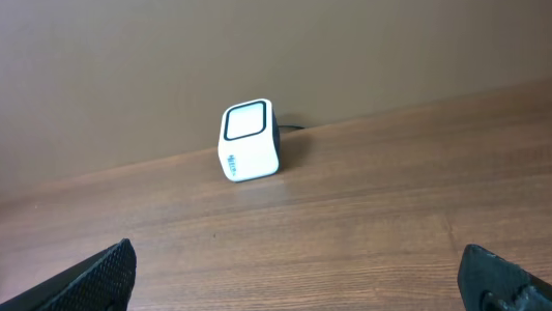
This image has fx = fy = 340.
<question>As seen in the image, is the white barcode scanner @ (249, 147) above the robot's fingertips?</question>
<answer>Yes.</answer>
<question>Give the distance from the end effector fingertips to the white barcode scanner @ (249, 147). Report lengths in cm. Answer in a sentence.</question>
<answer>From the end effector fingertips to the white barcode scanner @ (249, 147) it is 42.2cm.</answer>
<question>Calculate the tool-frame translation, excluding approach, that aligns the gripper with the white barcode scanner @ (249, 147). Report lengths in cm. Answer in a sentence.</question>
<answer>Aligning the claw with the white barcode scanner @ (249, 147) in the end effector's frame takes 7.6cm to the left and 15.6cm down.</answer>
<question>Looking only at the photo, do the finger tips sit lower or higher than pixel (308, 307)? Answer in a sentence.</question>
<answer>The finger tips are higher in the photo.</answer>
